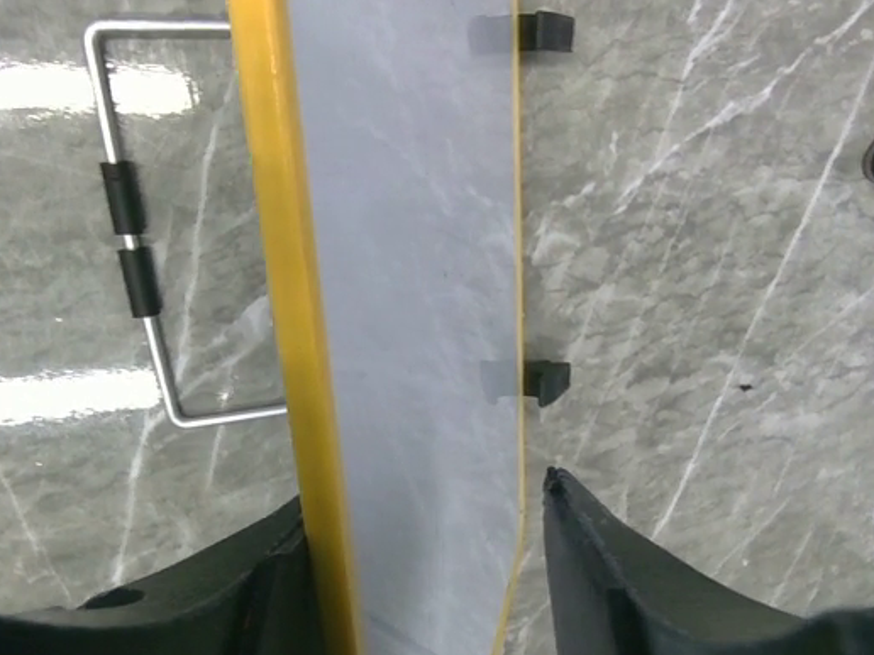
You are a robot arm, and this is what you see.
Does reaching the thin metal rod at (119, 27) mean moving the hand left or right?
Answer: left
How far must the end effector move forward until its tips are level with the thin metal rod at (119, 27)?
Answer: approx. 16.3cm
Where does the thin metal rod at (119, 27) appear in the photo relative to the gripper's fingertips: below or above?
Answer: above
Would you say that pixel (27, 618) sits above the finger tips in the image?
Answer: no
